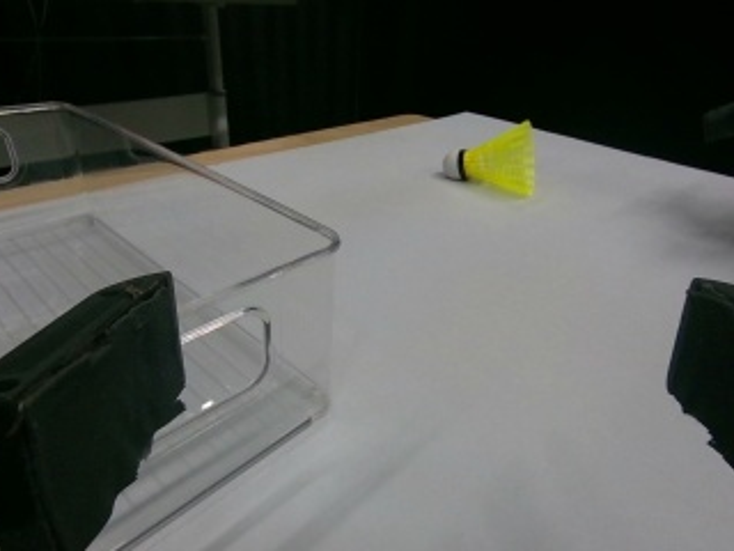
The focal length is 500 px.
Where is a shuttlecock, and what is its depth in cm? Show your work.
Pixel: (494, 164)
Endpoints: (443, 159), (533, 159)
Size in pixels = 533 − 443 = 90 px
Real size ≈ 8.1 cm
Distance = focal length × real size / size in pixels = 500 × 8.1 / 90 = 45.0 cm
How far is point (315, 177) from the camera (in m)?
0.445
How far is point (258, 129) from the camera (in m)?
2.186
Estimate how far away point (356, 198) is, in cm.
41.1
